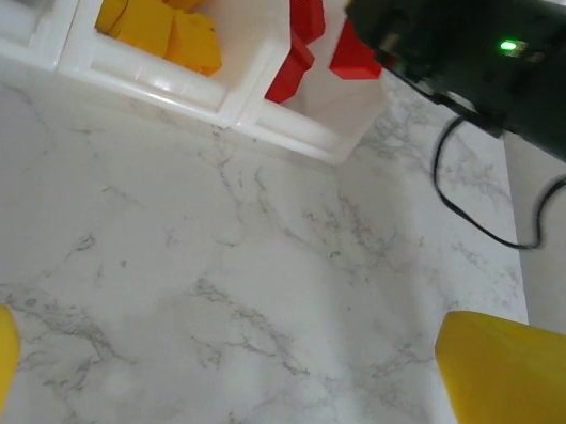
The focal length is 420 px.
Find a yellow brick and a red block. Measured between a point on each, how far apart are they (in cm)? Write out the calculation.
Yellow brick: at (144, 25), depth: about 26.8 cm
Red block: at (354, 62), depth: about 27.6 cm
Difference across the image: about 13.9 cm
Depth difference = 27.6 - 26.8 = 0.8 cm
Distance = sqrt(difference across the image^2 + depth difference^2) = sqrt(13.9^2 + 0.8^2) = 13.9 cm
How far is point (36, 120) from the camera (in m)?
0.249
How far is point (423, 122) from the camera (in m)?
0.534
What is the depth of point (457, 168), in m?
0.565
